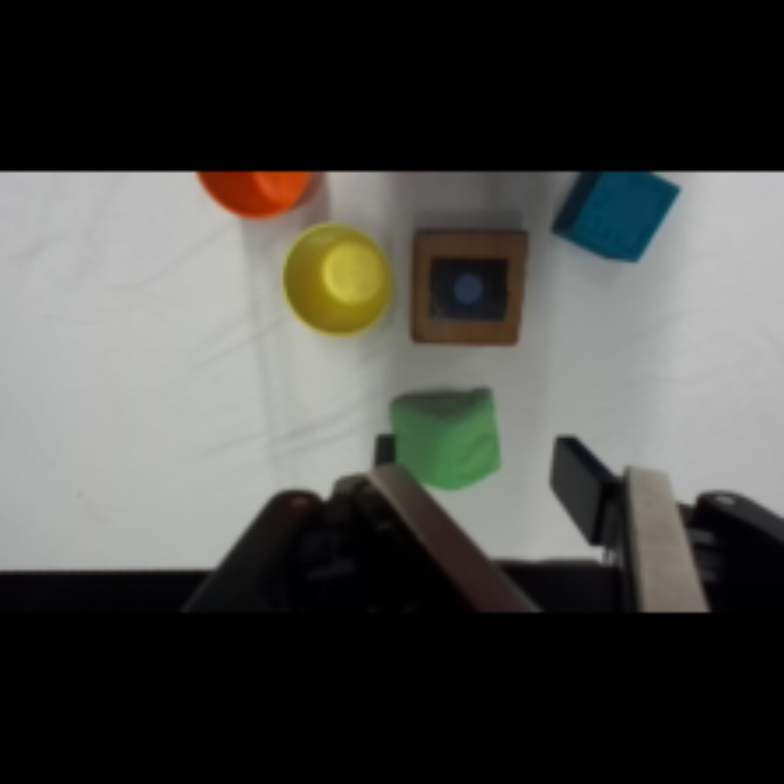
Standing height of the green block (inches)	1.6
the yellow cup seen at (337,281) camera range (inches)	14.5
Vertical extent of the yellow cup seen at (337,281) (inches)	2.7
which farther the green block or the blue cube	green block
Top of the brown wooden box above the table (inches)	1.6
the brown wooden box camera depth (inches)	12.6
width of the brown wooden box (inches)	3.3
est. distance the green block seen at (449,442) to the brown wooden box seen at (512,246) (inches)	6.7
